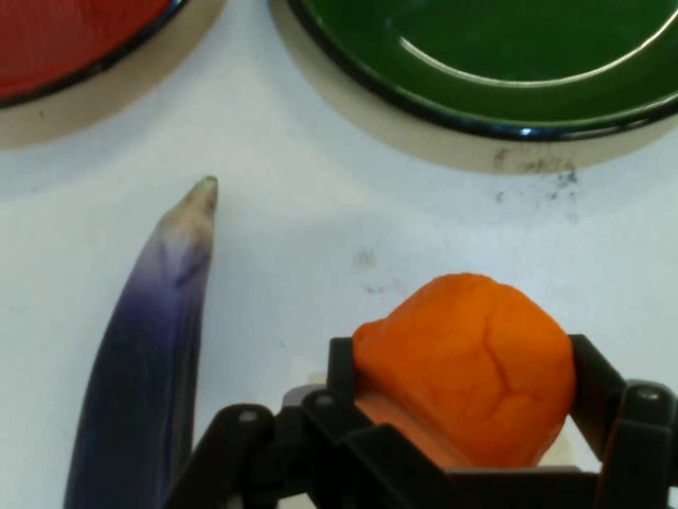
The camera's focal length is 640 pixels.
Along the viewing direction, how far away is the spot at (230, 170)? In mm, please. 286 mm.
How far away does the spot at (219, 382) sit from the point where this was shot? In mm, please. 267 mm.
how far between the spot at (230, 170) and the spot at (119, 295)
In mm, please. 72 mm.
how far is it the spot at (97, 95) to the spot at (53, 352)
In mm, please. 117 mm.
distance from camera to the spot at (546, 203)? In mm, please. 271 mm.
